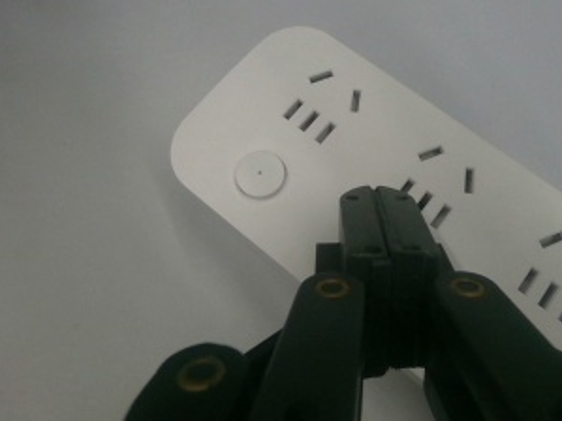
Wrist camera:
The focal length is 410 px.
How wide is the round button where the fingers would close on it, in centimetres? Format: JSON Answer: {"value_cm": 1.5}
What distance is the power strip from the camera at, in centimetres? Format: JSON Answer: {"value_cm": 12.0}
